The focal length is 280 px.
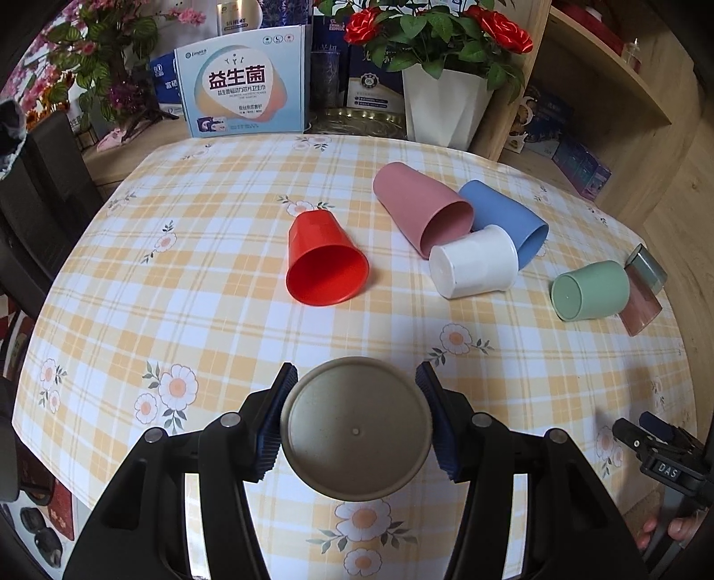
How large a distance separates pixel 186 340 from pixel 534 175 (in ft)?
2.382

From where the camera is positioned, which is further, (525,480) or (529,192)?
(529,192)

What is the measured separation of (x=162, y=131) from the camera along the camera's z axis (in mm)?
521

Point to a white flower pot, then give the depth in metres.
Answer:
(442, 112), 0.361 metres

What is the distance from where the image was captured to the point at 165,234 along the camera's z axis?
0.268m

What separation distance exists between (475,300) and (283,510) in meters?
0.249

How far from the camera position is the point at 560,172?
565 millimetres

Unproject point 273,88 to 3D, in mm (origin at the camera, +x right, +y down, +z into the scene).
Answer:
(-156, -396, 396)

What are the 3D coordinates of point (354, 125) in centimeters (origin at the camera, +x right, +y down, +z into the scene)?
(-0.3, -37.3, 51.6)

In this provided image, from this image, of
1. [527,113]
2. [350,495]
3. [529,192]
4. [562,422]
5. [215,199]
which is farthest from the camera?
[527,113]

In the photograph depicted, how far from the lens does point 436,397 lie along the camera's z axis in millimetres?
89

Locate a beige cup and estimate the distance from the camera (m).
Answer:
[357,431], 0.082 m

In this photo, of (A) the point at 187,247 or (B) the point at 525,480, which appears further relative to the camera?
(A) the point at 187,247

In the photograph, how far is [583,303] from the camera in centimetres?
21.2

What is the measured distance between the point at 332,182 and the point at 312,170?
4.1cm

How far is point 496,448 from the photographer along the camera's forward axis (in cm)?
6.0

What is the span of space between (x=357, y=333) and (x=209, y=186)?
29.1 cm

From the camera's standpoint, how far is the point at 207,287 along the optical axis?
0.234 metres

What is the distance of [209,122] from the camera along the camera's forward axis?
443 millimetres
